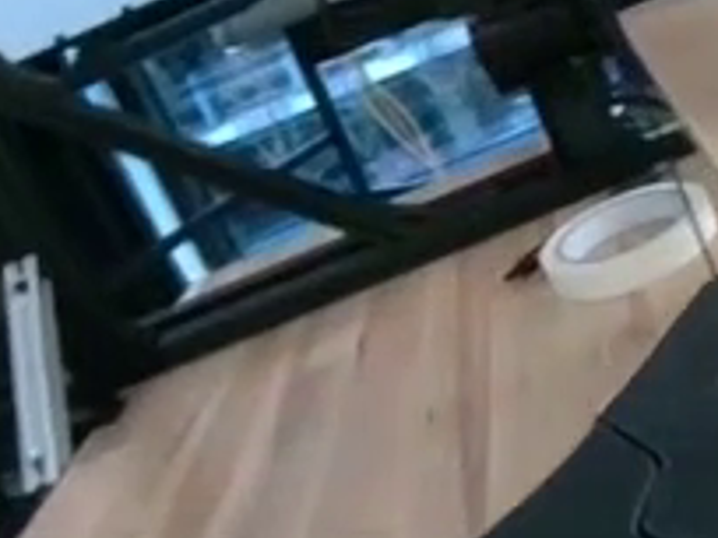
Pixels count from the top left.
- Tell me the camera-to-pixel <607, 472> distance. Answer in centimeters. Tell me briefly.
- 6.8 cm, roughly.
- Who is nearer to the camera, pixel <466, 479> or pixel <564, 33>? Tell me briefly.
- Pixel <466, 479> is closest.
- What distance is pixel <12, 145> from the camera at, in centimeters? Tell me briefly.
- Somewhere near 80.0 cm.
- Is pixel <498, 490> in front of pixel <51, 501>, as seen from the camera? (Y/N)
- Y.
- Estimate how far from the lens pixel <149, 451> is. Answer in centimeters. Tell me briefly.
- 72.3 cm from the camera.
